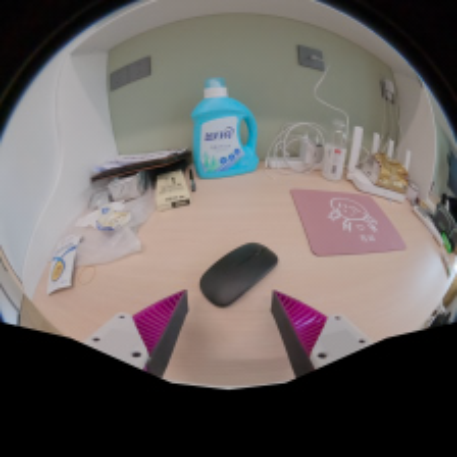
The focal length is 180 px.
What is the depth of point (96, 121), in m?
0.378
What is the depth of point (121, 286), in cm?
21.9
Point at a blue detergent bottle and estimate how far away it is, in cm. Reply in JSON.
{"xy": [219, 151], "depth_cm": 42.3}
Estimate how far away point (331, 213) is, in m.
0.329
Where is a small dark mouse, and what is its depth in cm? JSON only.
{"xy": [237, 272], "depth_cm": 21.3}
